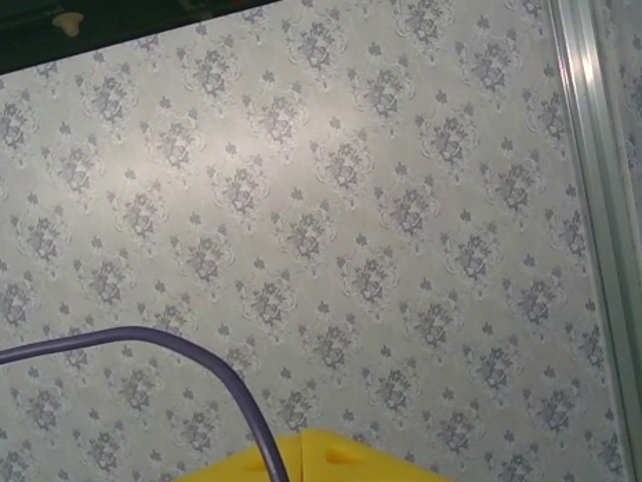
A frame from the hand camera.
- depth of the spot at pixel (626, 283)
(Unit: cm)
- 57 cm
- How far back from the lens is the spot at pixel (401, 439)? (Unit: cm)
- 62 cm
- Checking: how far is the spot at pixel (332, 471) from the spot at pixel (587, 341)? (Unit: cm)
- 62 cm
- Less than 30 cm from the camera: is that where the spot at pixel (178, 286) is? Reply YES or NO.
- NO
